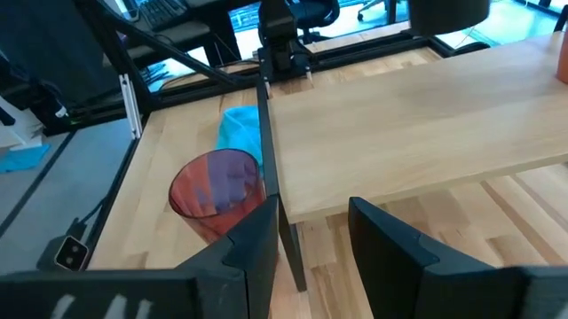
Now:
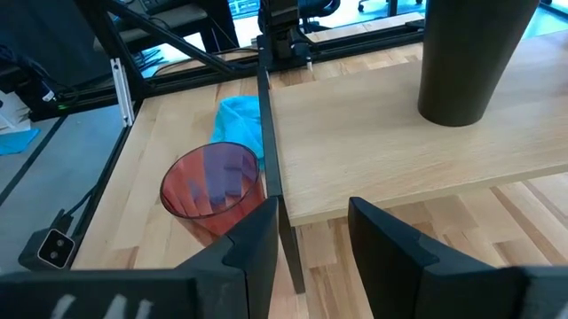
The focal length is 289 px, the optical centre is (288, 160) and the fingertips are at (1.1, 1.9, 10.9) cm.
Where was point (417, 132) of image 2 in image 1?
[410, 132]
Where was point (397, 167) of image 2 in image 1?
[390, 165]
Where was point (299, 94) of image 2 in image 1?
[297, 102]
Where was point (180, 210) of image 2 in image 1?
[187, 212]
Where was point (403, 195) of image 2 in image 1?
[398, 190]
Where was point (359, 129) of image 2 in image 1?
[355, 132]
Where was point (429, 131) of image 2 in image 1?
[421, 131]
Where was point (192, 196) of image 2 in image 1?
[197, 198]
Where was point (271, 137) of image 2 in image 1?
[269, 143]
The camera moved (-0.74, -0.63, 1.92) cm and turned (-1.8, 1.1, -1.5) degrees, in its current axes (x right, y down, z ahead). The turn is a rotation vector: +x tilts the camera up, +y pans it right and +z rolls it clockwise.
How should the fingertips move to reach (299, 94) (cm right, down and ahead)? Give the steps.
Match in image 1: (297, 102)
Lens distortion: small
Without the rotation = (297, 102) rotated by (1.8, -1.1, 1.5) degrees = (293, 93)
Shift in x = 293 − 299 = -6 px, too small to triangulate
Estimated depth ≈ 35.2 cm
Right of the camera = (x − centre x) × depth ÷ focal length = (299 − 288) × 35.2 ÷ 289 = 1.3 cm
Down from the camera = (y − centre y) × depth ÷ focal length = (94 − 160) × 35.2 ÷ 289 = -8.0 cm
Offset = (right, down, depth) − fingertips = (1.3, -8.0, 35.2) − (1.1, 1.9, 10.9) = (0.2, -9.9, 24.3) cm
Between the fingers? no
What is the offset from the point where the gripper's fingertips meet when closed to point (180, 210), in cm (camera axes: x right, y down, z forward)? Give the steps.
Match in image 1: (187, 212)
Lens distortion: small
Without the rotation = (187, 212) rotated by (1.8, -1.1, 1.5) degrees = (180, 200)
Shift in y = 200 − 210 = -10 px
Pixels from centre = 200 − 160 = 40 px
Depth = (focal length × move down − pixels from centre × move ahead) ÷ shift = (289 × (-0.63) − 40 × 1.92) ÷ (-10) = (-182.07 − 76.8) ÷ (-10) = -258.87 ÷ (-10) = 25.9 cm
Right of the camera = (x − centre x) × depth ÷ focal length = (180 − 288) × 25.9 ÷ 289 = -9.7 cm
Down from the camera = (y − centre y) × depth ÷ focal length = (210 − 160) × 25.9 ÷ 289 = 4.5 cm
Offset = (right, down, depth) − fingertips = (-9.7, 4.5, 25.9) − (1.1, 1.9, 10.9) = (-10.8, 2.6, 15.0) cm
Between the fingers? no
